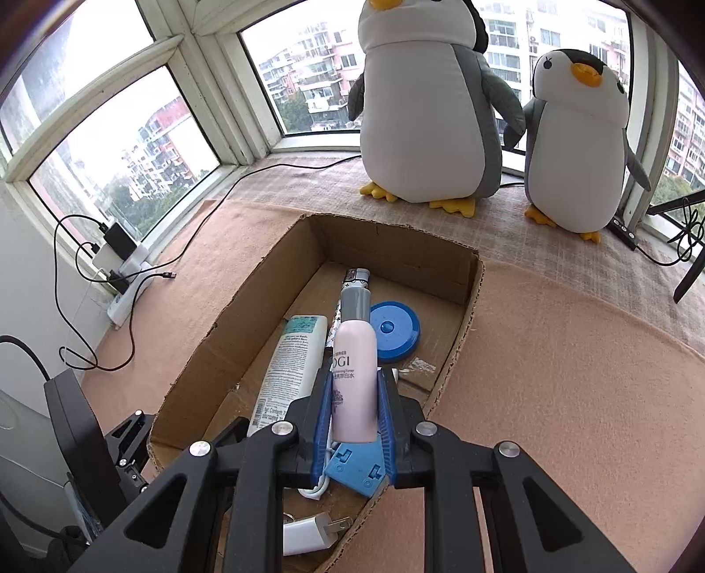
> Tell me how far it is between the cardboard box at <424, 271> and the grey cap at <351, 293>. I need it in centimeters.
10.3cm
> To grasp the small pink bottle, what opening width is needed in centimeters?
1.9cm
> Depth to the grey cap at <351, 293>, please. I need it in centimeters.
13.7cm
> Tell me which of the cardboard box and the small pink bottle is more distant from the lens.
The cardboard box
